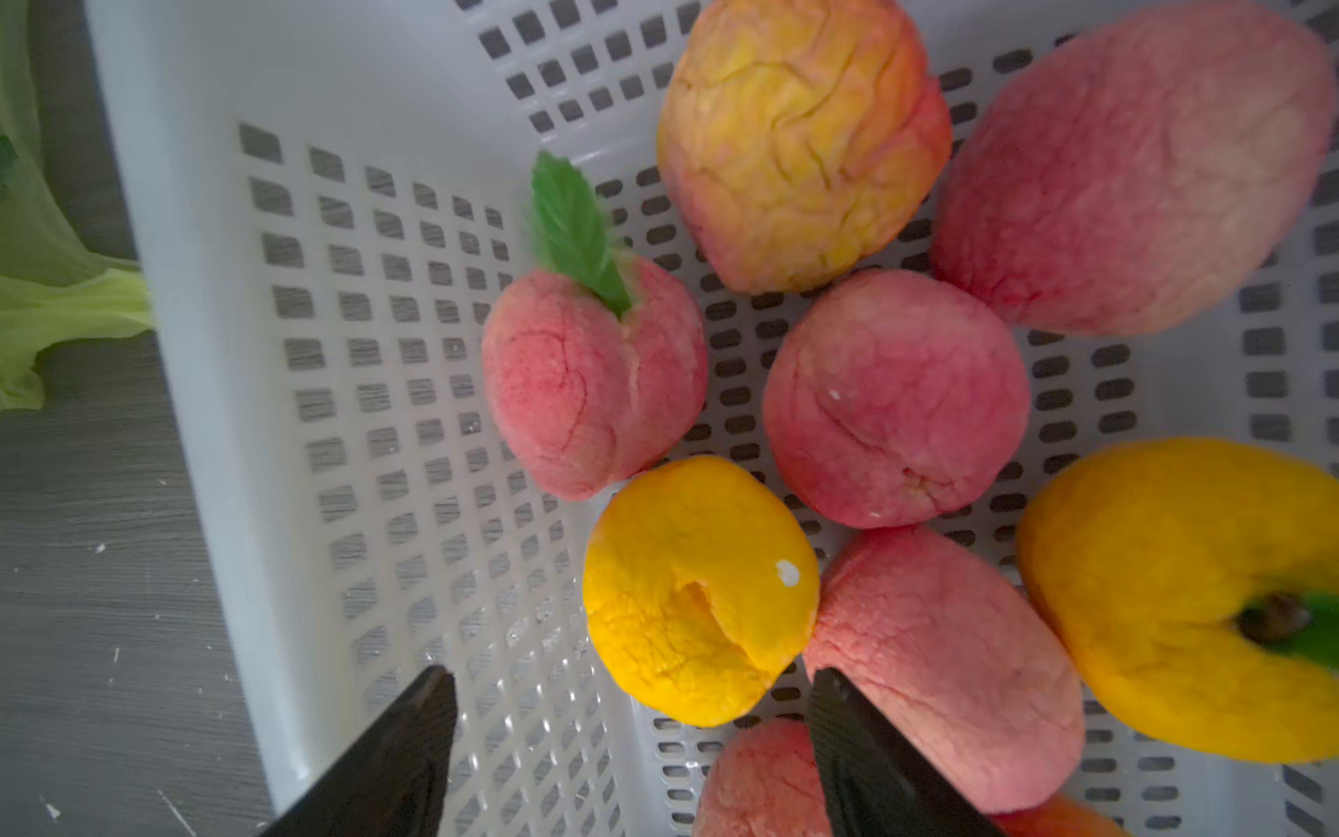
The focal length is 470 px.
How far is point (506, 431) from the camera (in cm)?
12.4
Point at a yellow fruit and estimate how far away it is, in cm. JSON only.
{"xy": [699, 588], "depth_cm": 11.9}
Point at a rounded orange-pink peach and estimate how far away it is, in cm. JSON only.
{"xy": [927, 629], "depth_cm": 11.7}
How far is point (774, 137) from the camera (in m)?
0.099
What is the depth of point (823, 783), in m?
0.088
